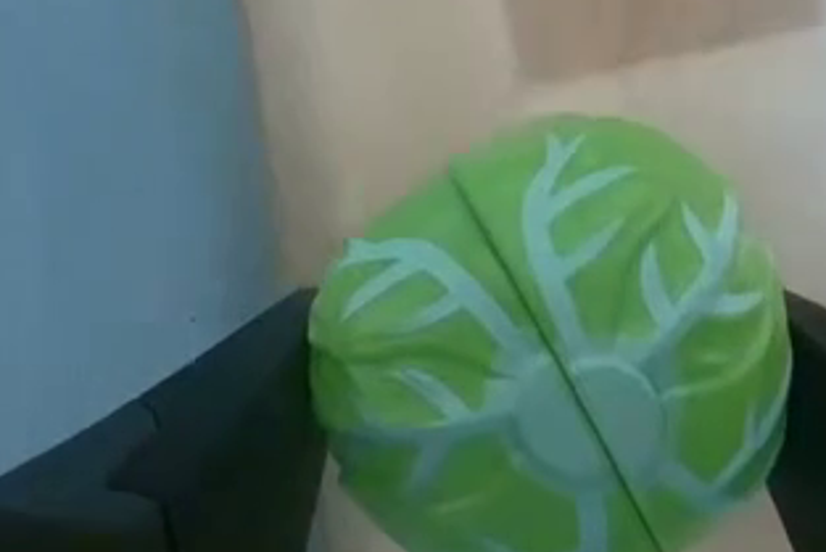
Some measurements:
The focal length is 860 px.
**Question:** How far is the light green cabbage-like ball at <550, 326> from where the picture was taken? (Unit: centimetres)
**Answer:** approx. 7.8 centimetres

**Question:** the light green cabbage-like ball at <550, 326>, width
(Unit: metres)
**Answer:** approx. 0.047 metres

